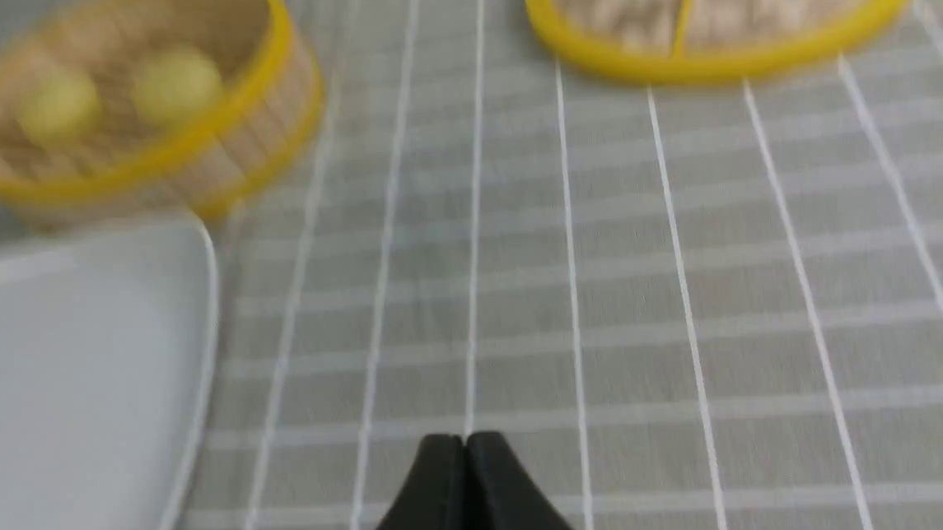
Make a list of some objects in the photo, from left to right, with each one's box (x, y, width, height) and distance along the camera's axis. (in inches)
1. pale yellow fruit: [16, 68, 85, 78]; 18.7 in
2. pale yellow fruit: [133, 45, 89, 81]; 18.3 in

